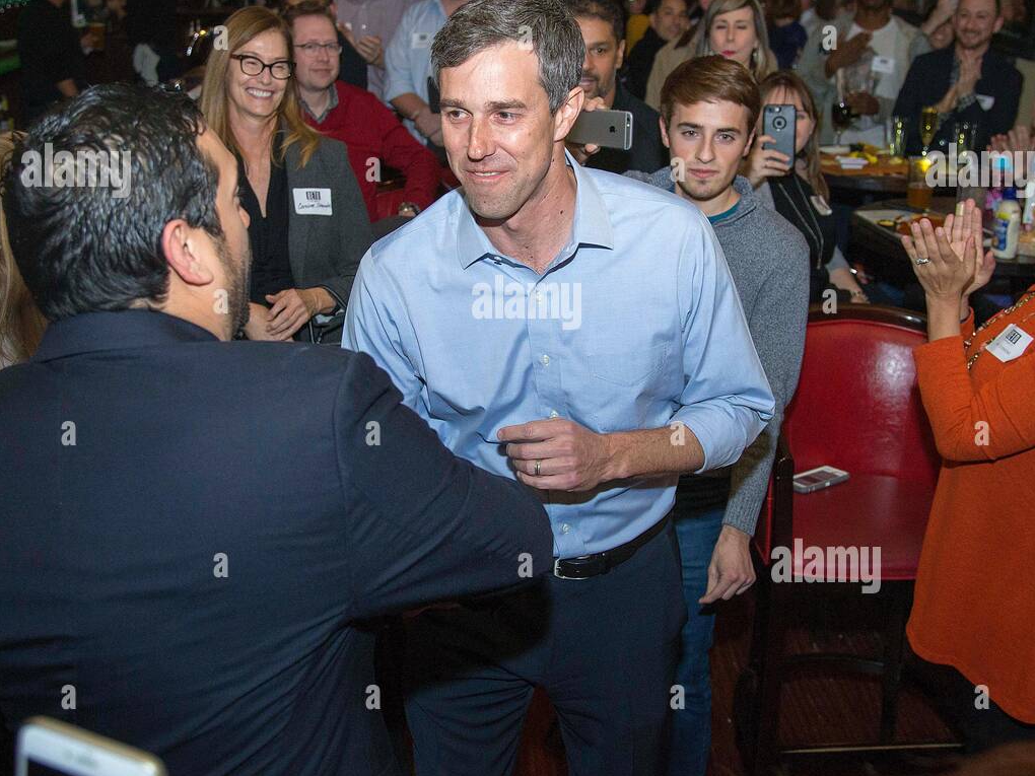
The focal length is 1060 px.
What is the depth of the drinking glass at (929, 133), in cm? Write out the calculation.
Opposite edges: (930, 107), (926, 153)
True size parallel to the image plane: about 20.0 cm
Size in pixels = sqrt((930 - 926)^2 + (153 - 107)^2) = 46 px
Distance from the camera = focal length * true size / size in pixels = 1060 * 20.0 / 46 = 460.9 cm
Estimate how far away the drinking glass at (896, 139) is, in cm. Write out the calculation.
Opposite edges: (896, 116), (896, 156)
True size parallel to the image plane: about 18.7 cm
Size in pixels = 156 - 116 = 40 px
Distance from the camera = focal length * true size / size in pixels = 1060 * 18.7 / 40 = 495.6 cm
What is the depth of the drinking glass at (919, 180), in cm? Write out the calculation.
Opposite edges: (920, 156), (920, 212)
True size parallel to the image plane: about 22.2 cm
Size in pixels = 212 - 156 = 56 px
Distance from the camera = focal length * true size / size in pixels = 1060 * 22.2 / 56 = 420.2 cm
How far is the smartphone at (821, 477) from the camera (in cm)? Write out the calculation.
Opposite edges: (792, 488), (847, 472)
True size parallel to the image plane: about 14.1 cm
Size in pixels = sqrt((847 - 792)^2 + (488 - 472)^2) = 57 px
Distance from the camera = focal length * true size / size in pixels = 1060 * 14.1 / 57 = 262.2 cm
